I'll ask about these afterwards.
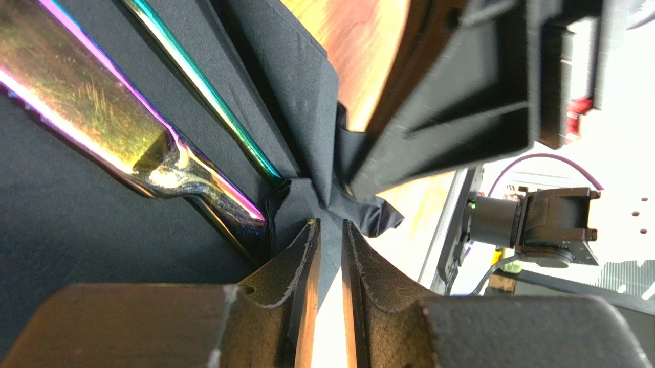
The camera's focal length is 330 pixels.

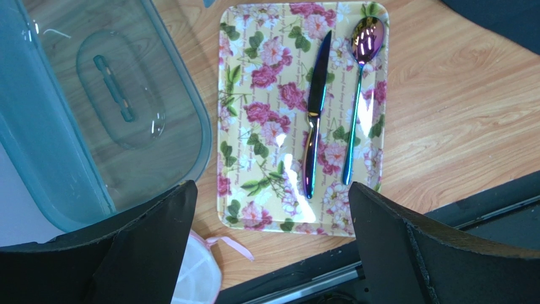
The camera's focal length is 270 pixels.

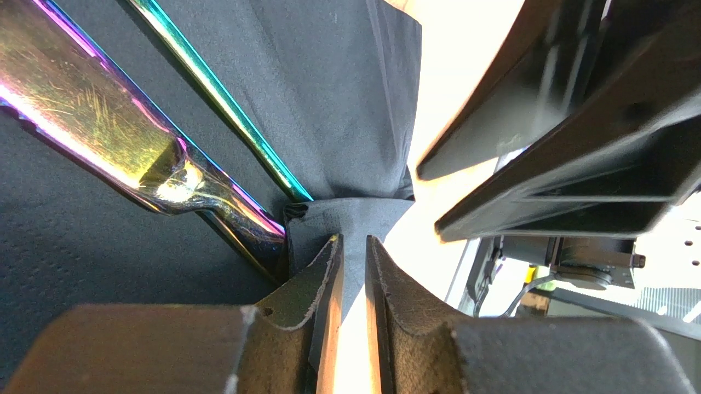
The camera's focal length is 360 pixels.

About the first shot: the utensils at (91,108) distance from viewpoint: 0.08 m.
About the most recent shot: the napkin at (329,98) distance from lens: 0.14 m.
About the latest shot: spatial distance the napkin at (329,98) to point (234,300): 0.08 m.
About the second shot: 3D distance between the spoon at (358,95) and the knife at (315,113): 0.06 m.
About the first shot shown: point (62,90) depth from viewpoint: 0.07 m.
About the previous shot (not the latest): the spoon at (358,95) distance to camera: 0.35 m.
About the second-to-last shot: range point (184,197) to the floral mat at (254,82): 0.27 m.
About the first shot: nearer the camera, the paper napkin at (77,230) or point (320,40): The paper napkin at (77,230).
